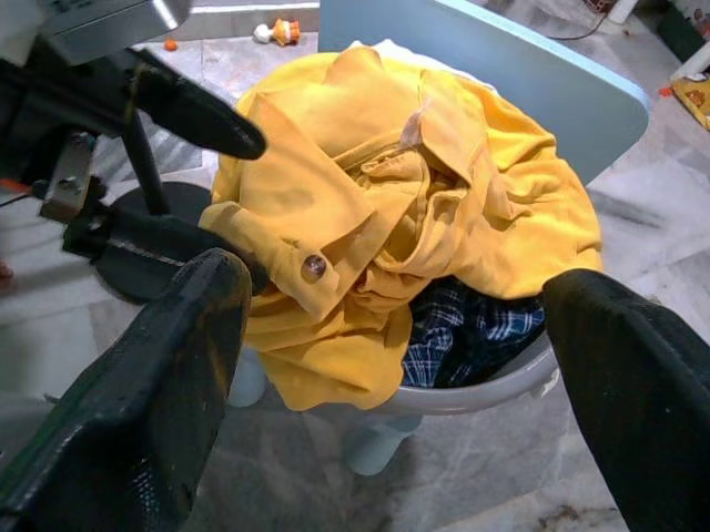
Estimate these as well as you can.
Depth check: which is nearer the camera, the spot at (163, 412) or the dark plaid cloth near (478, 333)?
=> The spot at (163, 412) is closer.
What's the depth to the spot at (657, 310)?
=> 7.4 centimeters or so.
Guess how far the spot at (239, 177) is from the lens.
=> It's roughly 31.1 centimeters from the lens.
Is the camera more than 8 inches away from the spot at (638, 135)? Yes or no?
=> Yes
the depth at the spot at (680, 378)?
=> About 6.2 centimeters from the camera.
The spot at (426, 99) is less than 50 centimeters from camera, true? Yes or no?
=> Yes
